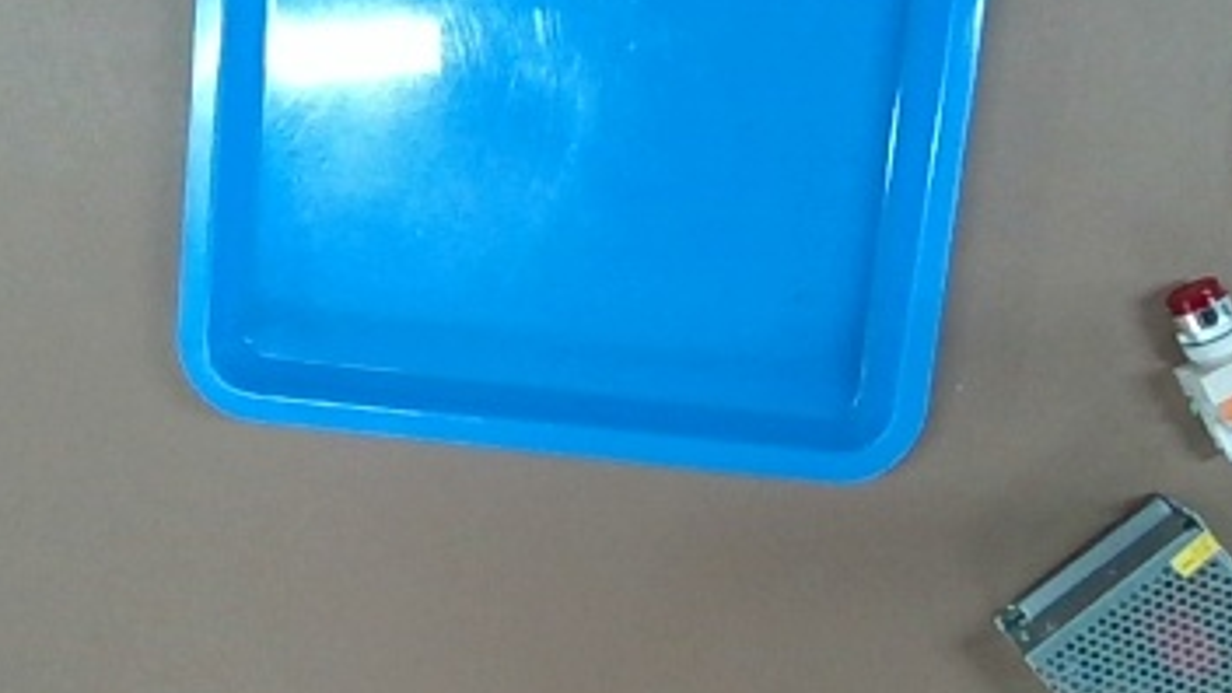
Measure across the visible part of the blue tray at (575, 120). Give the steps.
True span ≈ 33.1 cm
Edge pixels: (194, 105), (956, 181)
Span in the image = √((956 - 194)² + (181 - 105)²) = 766 px
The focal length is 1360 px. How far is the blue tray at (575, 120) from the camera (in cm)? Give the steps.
Depth = focal length × true span / span in the image = 1360 × 33.1 / 766 = 58.8 cm
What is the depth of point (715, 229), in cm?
61.8
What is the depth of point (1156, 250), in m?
0.617
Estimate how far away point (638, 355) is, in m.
0.627
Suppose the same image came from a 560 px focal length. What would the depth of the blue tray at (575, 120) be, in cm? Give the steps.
Depth = focal length × true span / span in the image = 560 × 33.1 / 766 = 24.2 cm
